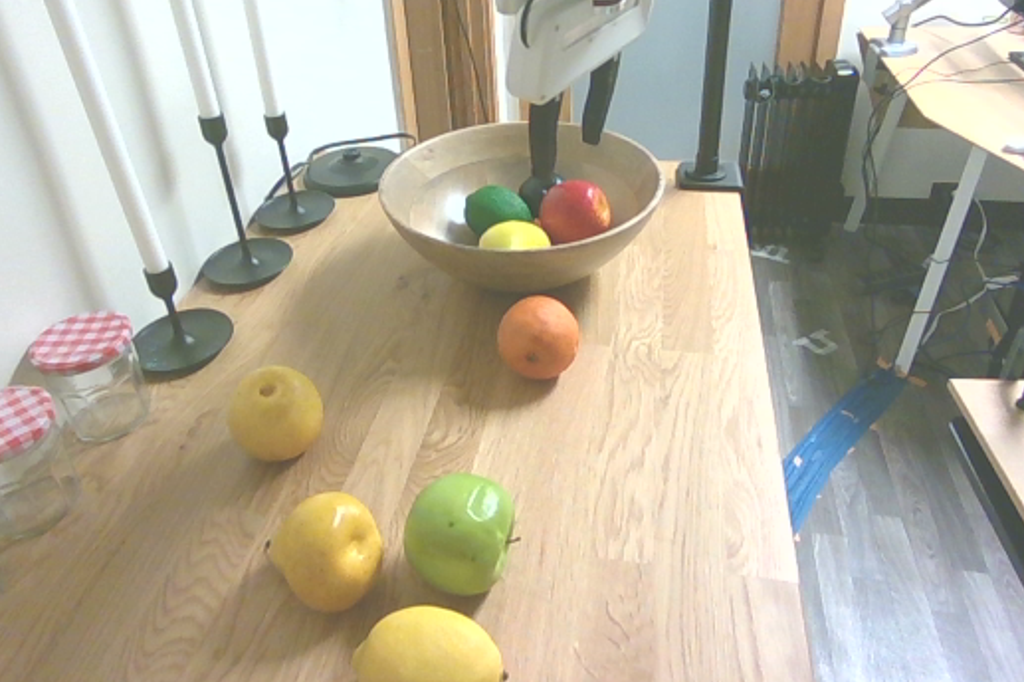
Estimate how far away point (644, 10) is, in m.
0.735
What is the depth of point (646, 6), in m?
0.734
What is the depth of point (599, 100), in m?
0.761
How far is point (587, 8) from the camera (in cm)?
63.6
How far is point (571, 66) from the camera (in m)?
0.653
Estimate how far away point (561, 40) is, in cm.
62.6
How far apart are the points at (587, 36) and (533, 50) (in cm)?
7.1
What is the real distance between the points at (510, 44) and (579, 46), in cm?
6.7
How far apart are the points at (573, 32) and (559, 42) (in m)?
0.026
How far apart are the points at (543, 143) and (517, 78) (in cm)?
9.5
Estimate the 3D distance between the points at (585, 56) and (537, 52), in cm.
7.5
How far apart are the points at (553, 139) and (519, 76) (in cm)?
9.0
